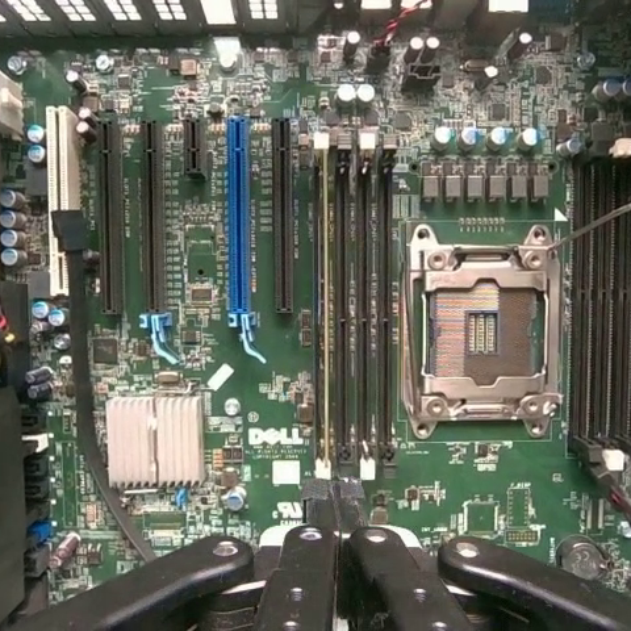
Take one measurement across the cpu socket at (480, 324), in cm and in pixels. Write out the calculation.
Actual size ≈ 8.4 cm
Edges: (480, 245), (482, 420)
Size in the image = √((482 − 480)² + (420 − 245)²) = 175 px
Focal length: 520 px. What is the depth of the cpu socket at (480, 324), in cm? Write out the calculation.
Distance = focal length × actual size ÷ size in the image = 520 × 8.4 ÷ 175 = 25.0 cm
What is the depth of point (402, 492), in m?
0.26
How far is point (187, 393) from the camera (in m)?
0.25
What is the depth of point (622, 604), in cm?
8.5
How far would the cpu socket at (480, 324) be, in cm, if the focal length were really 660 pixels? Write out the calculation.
Distance = focal length × actual size ÷ size in the image = 660 × 8.4 ÷ 175 = 31.7 cm
